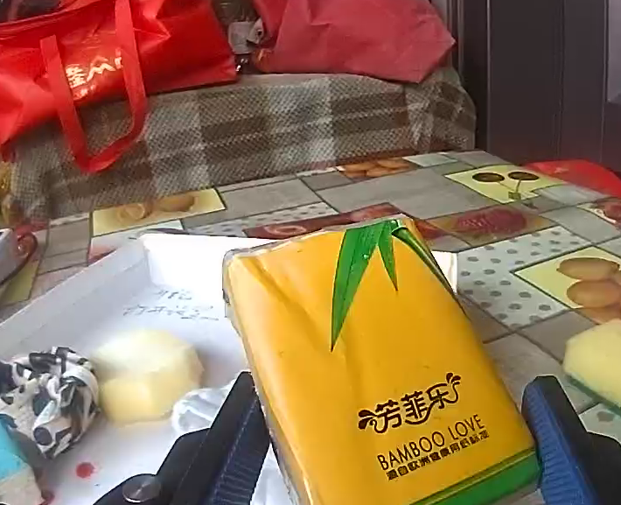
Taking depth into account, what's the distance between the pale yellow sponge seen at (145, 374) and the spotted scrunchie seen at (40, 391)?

Around 55 mm

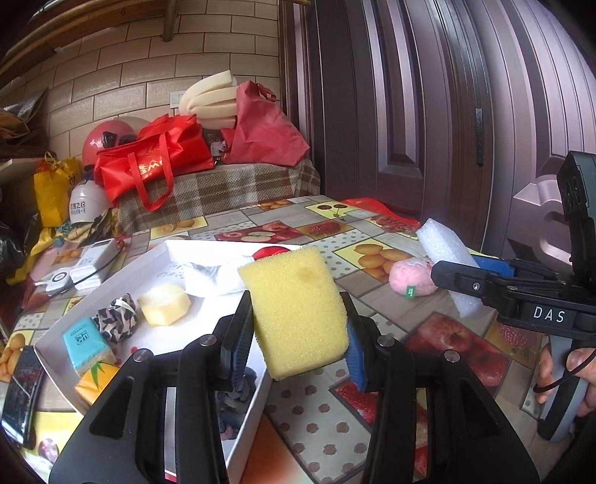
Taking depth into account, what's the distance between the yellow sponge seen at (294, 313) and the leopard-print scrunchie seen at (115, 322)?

Around 216 mm

